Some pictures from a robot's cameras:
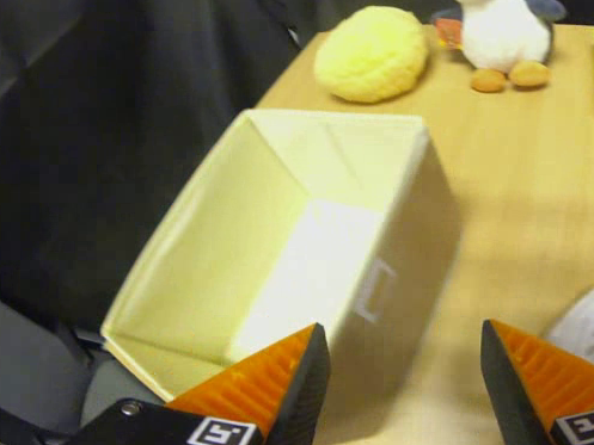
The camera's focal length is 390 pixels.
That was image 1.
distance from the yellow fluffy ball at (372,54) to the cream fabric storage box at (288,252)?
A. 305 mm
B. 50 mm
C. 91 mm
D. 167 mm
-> A
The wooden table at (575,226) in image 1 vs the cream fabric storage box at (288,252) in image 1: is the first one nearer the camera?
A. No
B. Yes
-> B
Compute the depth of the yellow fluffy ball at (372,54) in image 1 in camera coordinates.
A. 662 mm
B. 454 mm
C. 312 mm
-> B
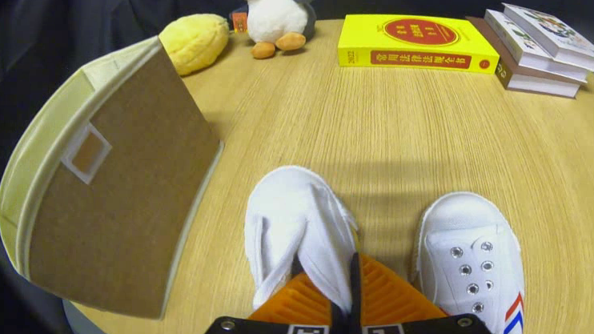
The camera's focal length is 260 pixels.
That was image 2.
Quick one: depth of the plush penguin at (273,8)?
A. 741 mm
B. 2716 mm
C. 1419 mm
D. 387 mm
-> D
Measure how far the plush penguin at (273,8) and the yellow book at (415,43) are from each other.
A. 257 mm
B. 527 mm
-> A
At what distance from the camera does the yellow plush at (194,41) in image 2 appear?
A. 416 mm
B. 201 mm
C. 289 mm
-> A
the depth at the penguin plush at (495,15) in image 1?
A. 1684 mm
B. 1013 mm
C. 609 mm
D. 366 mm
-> D
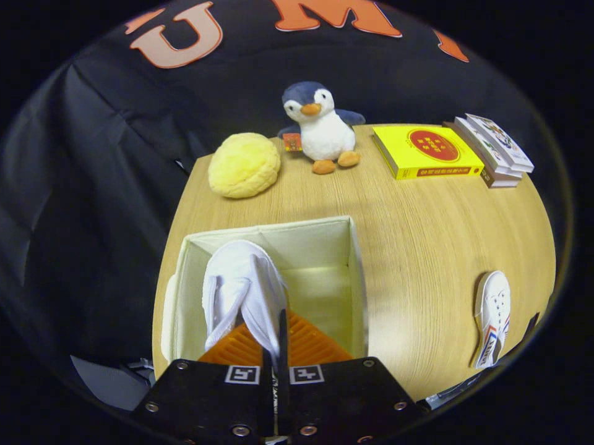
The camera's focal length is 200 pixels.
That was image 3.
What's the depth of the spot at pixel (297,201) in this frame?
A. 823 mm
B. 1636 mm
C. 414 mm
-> C
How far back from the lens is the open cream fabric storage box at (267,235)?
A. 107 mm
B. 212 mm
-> B
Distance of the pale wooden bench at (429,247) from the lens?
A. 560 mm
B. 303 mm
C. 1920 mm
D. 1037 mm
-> B
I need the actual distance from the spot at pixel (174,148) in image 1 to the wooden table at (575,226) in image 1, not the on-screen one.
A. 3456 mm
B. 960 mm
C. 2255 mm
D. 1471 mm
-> B
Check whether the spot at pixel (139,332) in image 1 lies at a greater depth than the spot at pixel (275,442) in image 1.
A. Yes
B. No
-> A
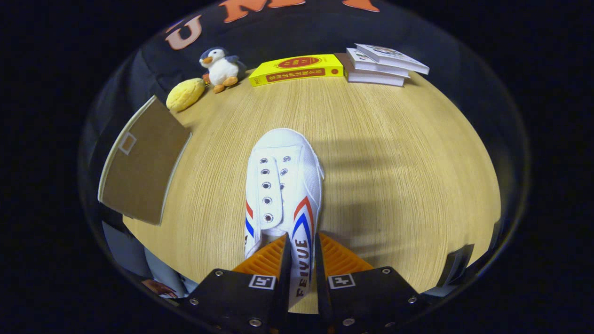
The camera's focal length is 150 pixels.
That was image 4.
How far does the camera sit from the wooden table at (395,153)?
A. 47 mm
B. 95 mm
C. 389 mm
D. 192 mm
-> D
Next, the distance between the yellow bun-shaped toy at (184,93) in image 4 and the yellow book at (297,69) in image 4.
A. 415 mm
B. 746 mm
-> A
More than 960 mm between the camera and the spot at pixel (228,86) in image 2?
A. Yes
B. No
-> B
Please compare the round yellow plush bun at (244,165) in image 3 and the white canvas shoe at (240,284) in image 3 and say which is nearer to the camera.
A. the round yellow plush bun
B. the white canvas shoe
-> B
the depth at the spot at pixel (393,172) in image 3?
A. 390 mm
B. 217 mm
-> A
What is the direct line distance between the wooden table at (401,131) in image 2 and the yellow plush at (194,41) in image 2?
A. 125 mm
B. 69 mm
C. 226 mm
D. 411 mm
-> D
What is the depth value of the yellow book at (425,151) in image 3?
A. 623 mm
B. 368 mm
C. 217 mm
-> B
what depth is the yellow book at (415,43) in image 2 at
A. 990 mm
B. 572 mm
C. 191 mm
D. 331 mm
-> D
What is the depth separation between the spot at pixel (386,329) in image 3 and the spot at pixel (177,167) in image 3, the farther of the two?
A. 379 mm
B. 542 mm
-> B
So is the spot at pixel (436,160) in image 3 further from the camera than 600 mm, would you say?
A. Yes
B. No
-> B
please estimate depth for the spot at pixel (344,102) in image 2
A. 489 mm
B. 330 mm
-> B
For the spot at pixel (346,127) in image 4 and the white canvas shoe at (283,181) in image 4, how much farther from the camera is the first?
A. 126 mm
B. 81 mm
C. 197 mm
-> B
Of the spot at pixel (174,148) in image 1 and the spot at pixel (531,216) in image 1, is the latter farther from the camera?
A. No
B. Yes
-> A
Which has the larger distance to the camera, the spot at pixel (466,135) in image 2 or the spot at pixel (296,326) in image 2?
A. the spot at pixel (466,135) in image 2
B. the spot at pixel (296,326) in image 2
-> A
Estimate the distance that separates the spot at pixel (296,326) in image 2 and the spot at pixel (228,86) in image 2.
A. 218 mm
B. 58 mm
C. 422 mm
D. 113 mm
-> C
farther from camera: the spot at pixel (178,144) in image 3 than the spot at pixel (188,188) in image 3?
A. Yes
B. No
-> A
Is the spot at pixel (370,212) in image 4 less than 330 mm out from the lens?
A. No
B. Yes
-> B
